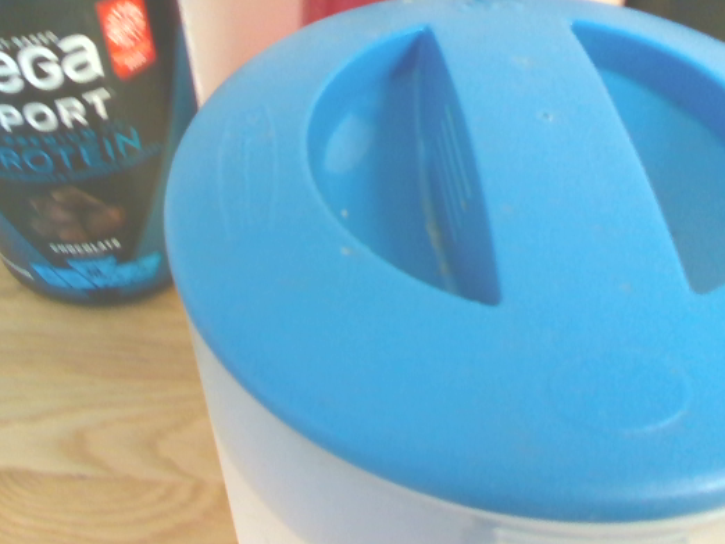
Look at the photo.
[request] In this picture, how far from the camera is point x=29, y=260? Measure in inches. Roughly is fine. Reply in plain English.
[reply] Point x=29, y=260 has a depth from the camera of 17 inches.
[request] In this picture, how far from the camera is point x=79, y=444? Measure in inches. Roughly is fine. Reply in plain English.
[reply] Point x=79, y=444 has a depth from the camera of 16 inches.
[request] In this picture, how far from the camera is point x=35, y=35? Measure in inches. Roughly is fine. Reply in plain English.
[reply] Point x=35, y=35 has a depth from the camera of 13 inches.
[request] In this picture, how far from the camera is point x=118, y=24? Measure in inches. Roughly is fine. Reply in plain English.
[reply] Point x=118, y=24 has a depth from the camera of 14 inches.
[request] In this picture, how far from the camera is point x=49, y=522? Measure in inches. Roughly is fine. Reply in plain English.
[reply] Point x=49, y=522 has a depth from the camera of 15 inches.
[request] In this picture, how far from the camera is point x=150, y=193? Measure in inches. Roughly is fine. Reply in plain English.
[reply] Point x=150, y=193 has a depth from the camera of 16 inches.
